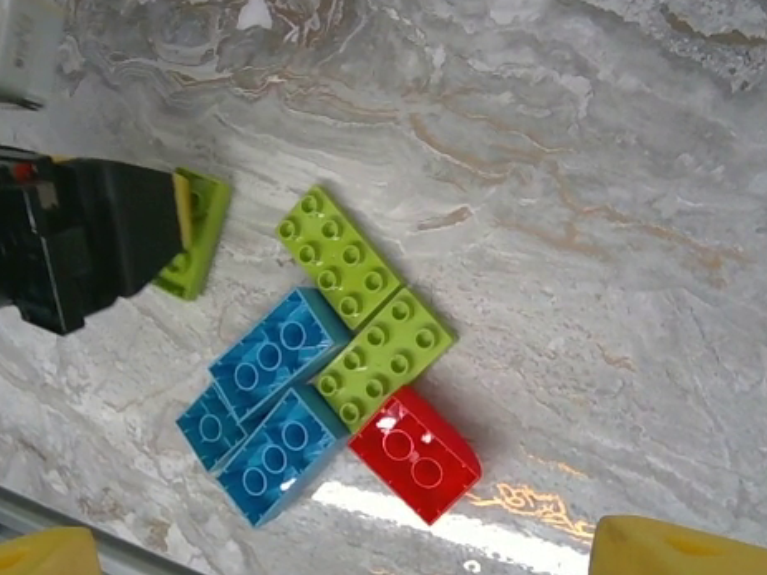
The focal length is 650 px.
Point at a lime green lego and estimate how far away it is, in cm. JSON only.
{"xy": [347, 269], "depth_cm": 29.1}
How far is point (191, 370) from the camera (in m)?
0.34
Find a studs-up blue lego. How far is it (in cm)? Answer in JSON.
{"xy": [285, 454], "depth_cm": 29.2}
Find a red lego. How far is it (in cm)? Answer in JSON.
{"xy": [406, 443], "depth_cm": 26.5}
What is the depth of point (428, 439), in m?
0.26
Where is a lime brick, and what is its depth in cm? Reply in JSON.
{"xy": [181, 277], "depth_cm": 33.7}
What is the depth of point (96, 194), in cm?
26.6
